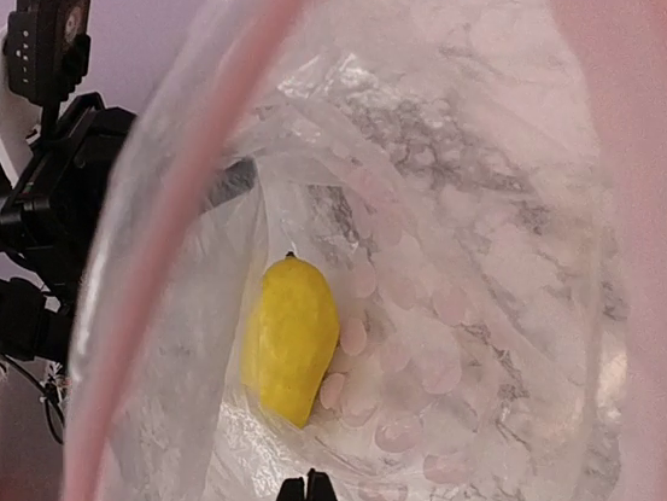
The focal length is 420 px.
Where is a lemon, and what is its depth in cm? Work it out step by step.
Pixel: (292, 333)
Edges: (266, 408), (314, 268)
Size in pixels = √((314 - 266)² + (408 - 268)²) = 148 px
Real size ≈ 10.3 cm
Depth = focal length · real size / size in pixels = 420 · 10.3 / 148 = 29.2 cm
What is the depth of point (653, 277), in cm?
20.0
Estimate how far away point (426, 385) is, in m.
0.264
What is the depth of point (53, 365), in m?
0.529
